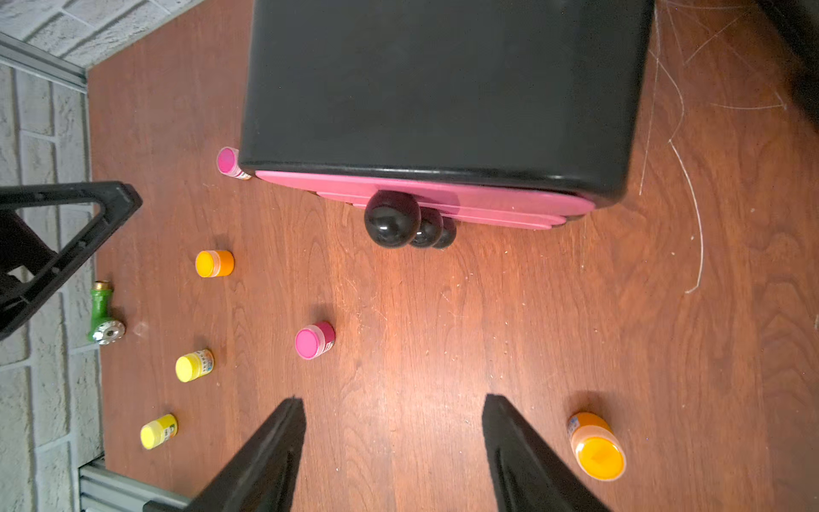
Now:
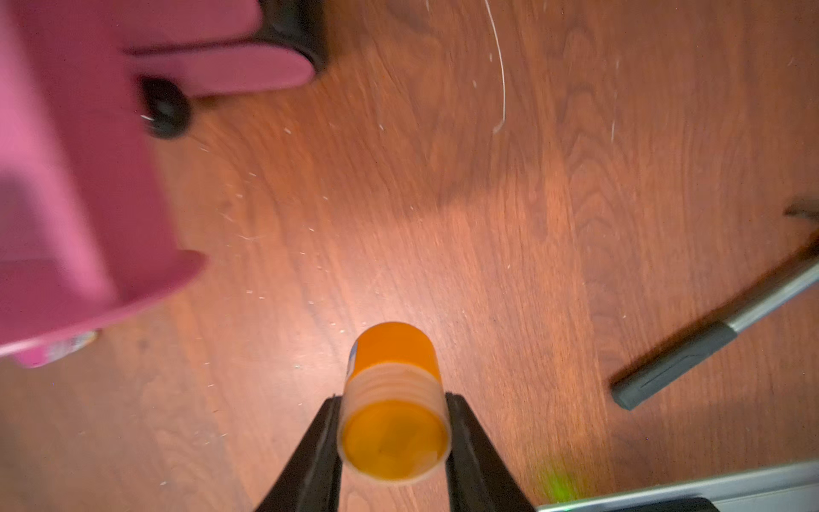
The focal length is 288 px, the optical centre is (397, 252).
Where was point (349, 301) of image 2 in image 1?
[523, 385]
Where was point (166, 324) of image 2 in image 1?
[379, 356]
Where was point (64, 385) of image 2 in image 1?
[299, 373]
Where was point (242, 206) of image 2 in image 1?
[458, 293]
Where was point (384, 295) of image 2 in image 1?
[555, 390]
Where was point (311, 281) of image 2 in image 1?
[495, 360]
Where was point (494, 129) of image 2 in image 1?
[686, 291]
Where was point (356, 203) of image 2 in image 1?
[548, 314]
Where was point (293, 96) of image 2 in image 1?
[518, 232]
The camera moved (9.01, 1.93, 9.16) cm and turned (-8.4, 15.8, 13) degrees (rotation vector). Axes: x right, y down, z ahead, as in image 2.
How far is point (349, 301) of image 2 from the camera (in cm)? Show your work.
Same point in image 1: (523, 385)
Lens distortion: small, but non-square pixels can throw off triangulation
Depth by eye ≈ 20.5 cm
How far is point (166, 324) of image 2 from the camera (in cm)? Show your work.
Same point in image 1: (379, 356)
Lens distortion: small
With the camera's turn undone = (379, 356) rotated by (8.4, -15.8, -13) degrees = (319, 324)
Disparity in x = 319 - 166 = 153 px
Pixels from centre = 319 - 397 = -78 px
Depth = (focal length * move right - pixels from centre * move ahead) / disparity = (288 * 9.01 - (-78) * 9.16) / 153 = (2594.88 - (-714.48)) / 153 = 3309.36 / 153 = 21.6 cm
